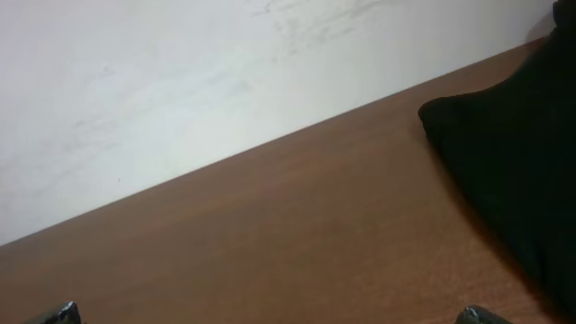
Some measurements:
A straight line from the surface at column 54, row 229 to the surface at column 243, row 231 would be 17.3 in long.
The surface at column 215, row 313 lies at roughly 13.8 in from the camera.
Going straight from the surface at column 215, row 313 to the surface at column 72, row 169 covers 17.4 in.
The photo places the surface at column 249, row 306 at a depth of 13.5 in.
From the camera's viewpoint, the farther of the surface at column 54, row 229 and the surface at column 243, row 231 is the surface at column 54, row 229.
